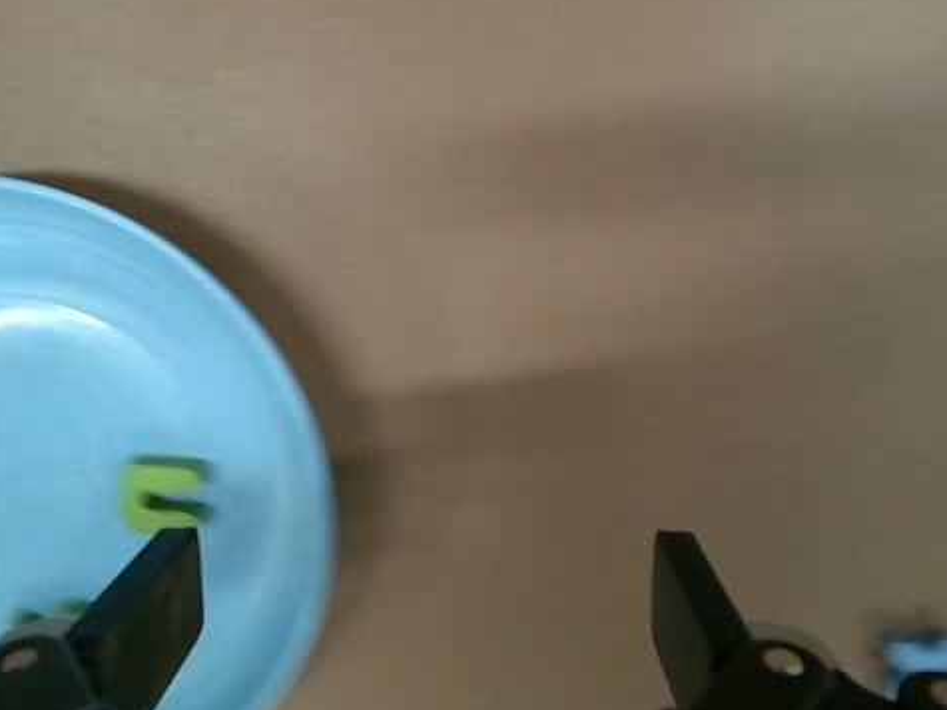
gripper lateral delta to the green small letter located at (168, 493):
8.5 cm to the left
